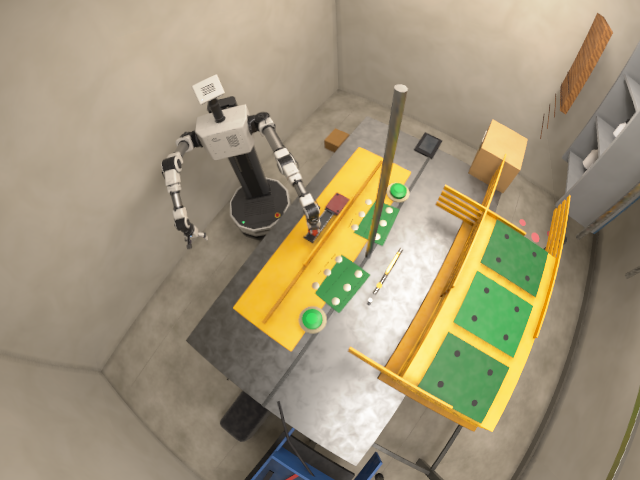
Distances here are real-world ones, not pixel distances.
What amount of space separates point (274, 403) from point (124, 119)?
1899mm

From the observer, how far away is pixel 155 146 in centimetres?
184.1

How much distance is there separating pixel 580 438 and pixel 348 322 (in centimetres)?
208.9

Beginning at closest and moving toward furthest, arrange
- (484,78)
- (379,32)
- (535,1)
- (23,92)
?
1. (23,92)
2. (535,1)
3. (484,78)
4. (379,32)

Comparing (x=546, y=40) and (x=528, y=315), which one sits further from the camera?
(x=546, y=40)

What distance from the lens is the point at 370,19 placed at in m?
2.475

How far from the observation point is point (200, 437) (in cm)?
201.7

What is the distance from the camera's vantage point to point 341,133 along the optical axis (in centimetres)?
308.8

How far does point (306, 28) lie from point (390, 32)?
0.855 m

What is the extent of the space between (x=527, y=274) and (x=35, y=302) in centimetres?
309.4

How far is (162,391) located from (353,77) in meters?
3.985

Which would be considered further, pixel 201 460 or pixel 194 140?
pixel 201 460

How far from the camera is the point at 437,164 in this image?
1970mm

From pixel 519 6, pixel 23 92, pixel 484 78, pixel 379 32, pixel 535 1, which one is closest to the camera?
pixel 23 92

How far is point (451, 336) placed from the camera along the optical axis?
1.234 m

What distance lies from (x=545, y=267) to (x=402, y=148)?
4.149 ft

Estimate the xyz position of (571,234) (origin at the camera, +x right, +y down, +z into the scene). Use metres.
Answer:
(2.841, -0.062, 2.552)

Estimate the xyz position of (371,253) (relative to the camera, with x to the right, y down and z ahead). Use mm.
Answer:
(286, 75, 1648)

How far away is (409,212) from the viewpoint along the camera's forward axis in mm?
1822

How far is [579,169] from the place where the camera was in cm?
176.3

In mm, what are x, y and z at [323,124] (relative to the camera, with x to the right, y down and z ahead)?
(41, -1354, 3339)

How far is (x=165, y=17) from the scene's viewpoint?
1.301 metres
